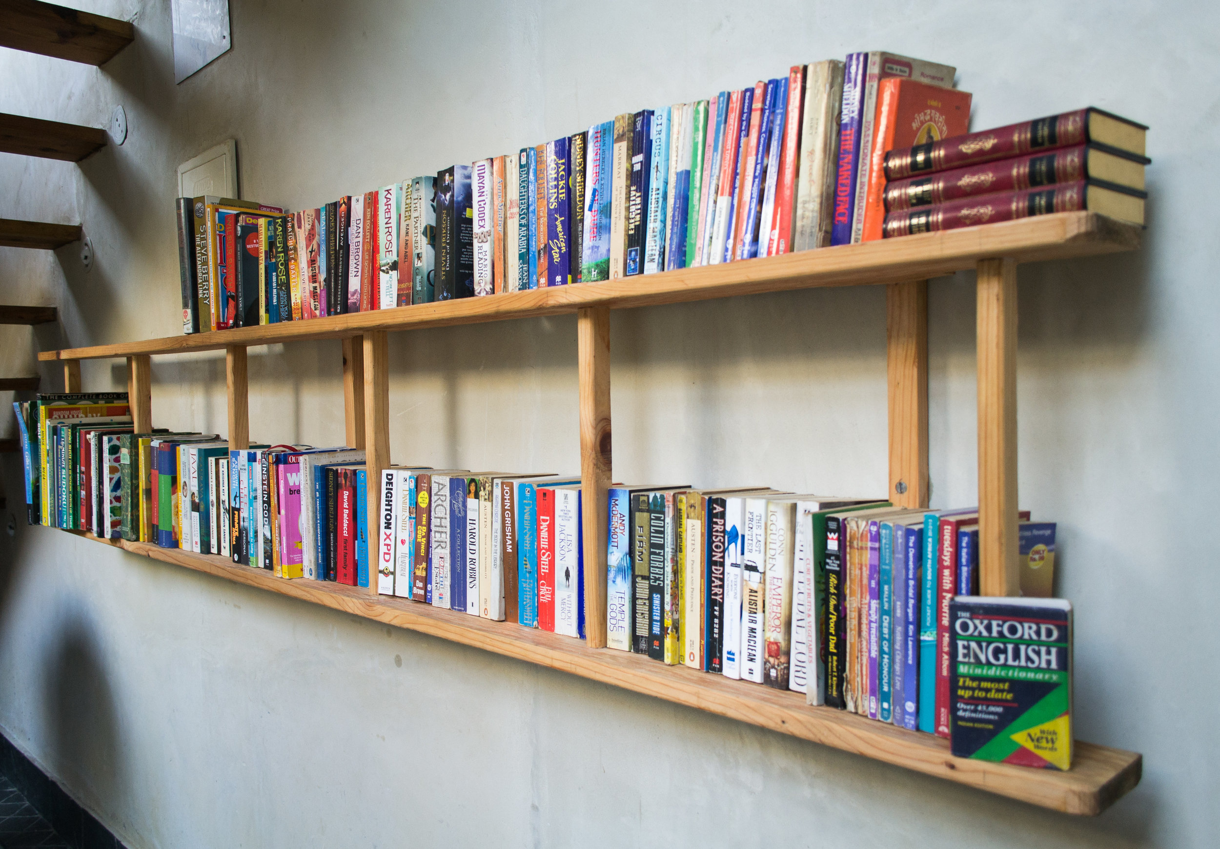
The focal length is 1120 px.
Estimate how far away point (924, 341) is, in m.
1.147
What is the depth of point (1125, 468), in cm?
103.0
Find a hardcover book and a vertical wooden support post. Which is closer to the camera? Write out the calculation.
Hardcover book: pixel (1011, 681), depth ≈ 91.7 cm
Vertical wooden support post: pixel (594, 463), depth ≈ 126.5 cm
Comparison: 91.7 < 126.5
Answer: hardcover book
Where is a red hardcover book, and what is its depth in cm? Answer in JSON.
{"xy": [1020, 143], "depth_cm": 92.4}
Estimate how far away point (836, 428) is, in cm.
122.5
